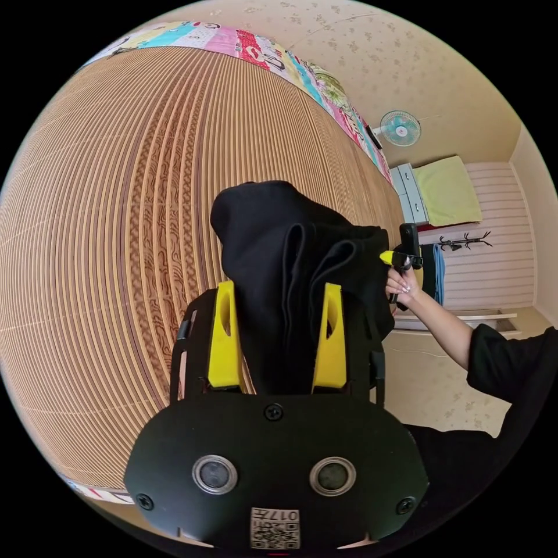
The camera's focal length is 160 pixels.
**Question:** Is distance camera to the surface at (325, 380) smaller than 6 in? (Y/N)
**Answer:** Y.

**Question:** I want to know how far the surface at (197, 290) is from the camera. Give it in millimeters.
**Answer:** 162 mm.

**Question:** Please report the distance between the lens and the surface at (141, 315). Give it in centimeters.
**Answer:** 11.9 cm.

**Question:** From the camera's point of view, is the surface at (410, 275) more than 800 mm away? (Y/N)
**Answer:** N.

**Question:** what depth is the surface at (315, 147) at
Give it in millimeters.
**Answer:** 326 mm.

